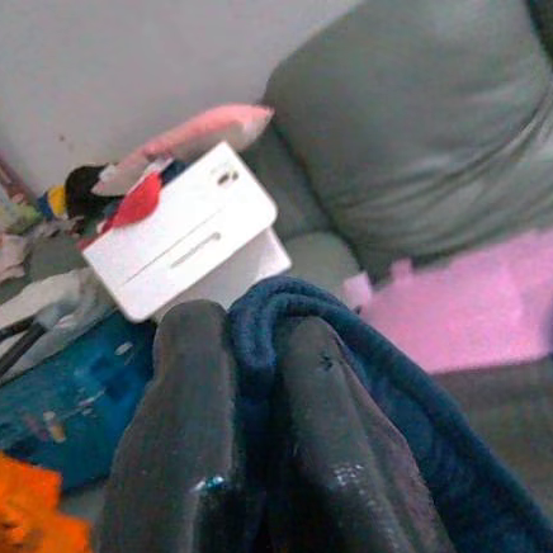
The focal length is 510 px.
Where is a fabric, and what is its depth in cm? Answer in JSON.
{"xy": [237, 123], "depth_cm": 107.2}
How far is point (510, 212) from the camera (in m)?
1.028
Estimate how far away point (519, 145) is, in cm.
102.8
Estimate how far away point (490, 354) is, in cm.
69.0
